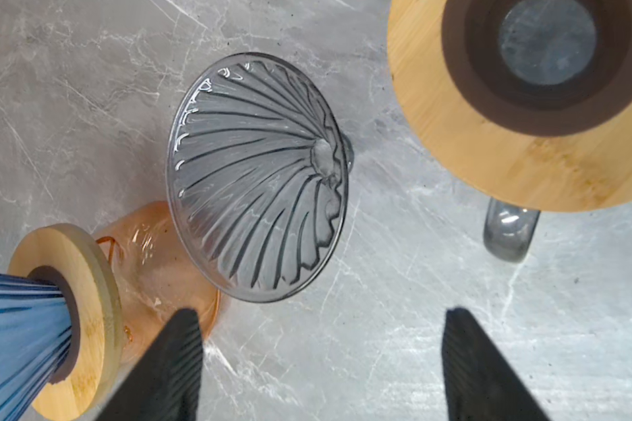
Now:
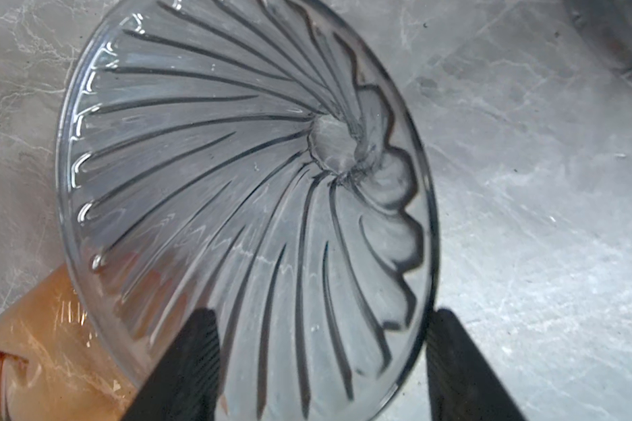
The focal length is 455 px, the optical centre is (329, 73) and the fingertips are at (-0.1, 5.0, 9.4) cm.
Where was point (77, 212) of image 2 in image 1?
[176, 164]
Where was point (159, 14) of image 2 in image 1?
[237, 70]
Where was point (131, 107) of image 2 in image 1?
[213, 113]
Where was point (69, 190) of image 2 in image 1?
[173, 151]
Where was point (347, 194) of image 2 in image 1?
[325, 189]
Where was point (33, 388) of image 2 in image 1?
[124, 265]
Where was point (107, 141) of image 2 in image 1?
[197, 129]
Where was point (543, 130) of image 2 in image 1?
[443, 163]
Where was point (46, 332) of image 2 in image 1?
[127, 241]
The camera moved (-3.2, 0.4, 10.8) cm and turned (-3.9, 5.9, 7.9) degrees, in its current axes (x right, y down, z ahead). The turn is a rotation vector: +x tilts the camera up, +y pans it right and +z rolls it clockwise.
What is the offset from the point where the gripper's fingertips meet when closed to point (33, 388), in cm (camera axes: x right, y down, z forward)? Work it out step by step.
Match in image 1: (124, 265)
Lens distortion: small
Without the rotation = (124, 265) rotated by (3.9, -5.9, -7.9) degrees = (99, 268)
Parallax in y = 268 − 388 = -120 px
Pixels from centre = 268 − 73 = 195 px
Depth = (focal length × move down − pixels from centre × move ahead) / parallax = (455 × 0.4 − 195 × 10.8) / (-120) = (182 − 2106) / (-120) = -1924 / (-120) = 16.0 cm
Right of the camera ≈ -10.4 cm
Down from the camera ≈ 10.4 cm
From the fingertips = (right, down, depth) − fingertips = (-10.4, 10.4, 16.0) − (-0.1, 5.0, 9.4) = (-10.3, 5.4, 6.6) cm
Between the fingers? no
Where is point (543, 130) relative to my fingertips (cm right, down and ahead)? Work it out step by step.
Match in image 1: (443, 163)
Lens distortion: small
Without the rotation = (443, 163) rotated by (3.9, -5.9, -7.9) degrees = (402, 117)
Parallax in x = 402 − 543 = -141 px
Pixels from centre = 402 − 329 = 73 px
Depth = (focal length × move right − pixels from centre × move ahead) / parallax = (455 × (-3.2) − 73 × 10.8) / (-141) = (-1456 − 788.4) / (-141) = -2244.4 / (-141) = 15.9 cm
Right of the camera = (x − centre x) × depth / focal length = (543 − 329) × 15.9 / 455 = 7.5 cm
Down from the camera = (y − centre y) × depth / focal length = (130 − 73) × 15.9 / 455 = 2.0 cm
From the fingertips = (right, down, depth) − fingertips = (7.5, 2.0, 15.9) − (-0.1, 5.0, 9.4) = (7.6, -3.0, 6.5) cm
Between the fingers? no
